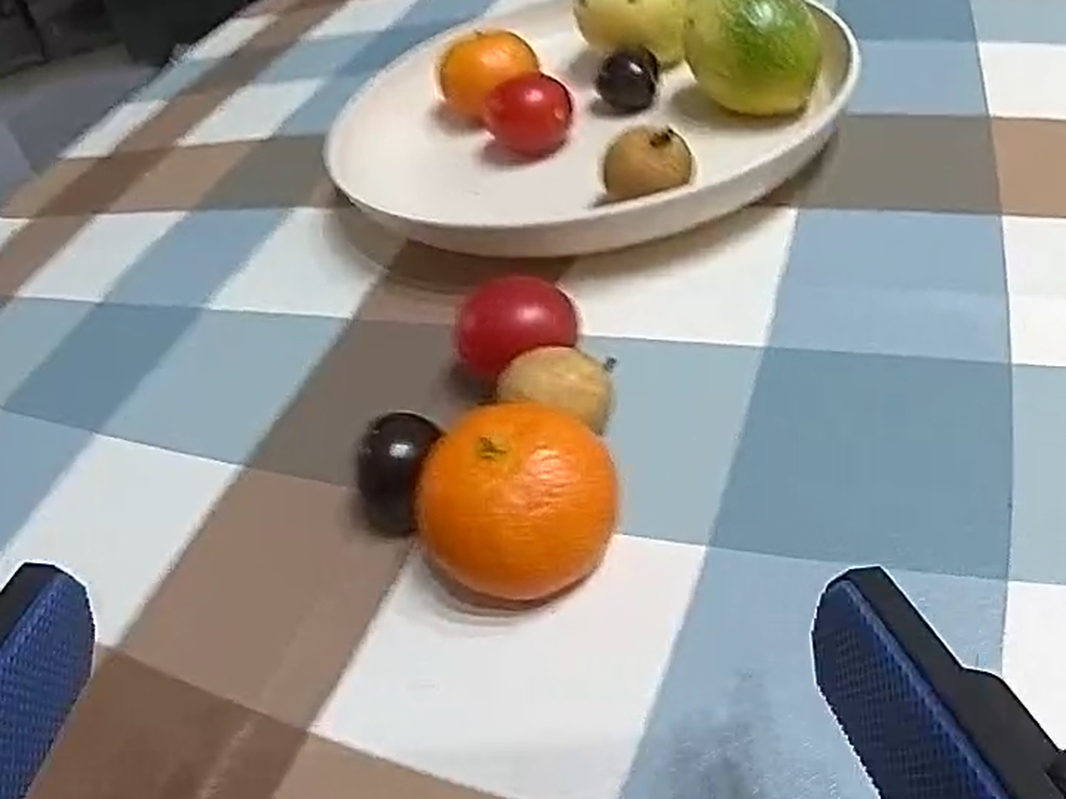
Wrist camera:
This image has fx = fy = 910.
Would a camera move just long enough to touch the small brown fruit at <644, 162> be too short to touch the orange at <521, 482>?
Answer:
no
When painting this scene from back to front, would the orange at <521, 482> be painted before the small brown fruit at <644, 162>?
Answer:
no
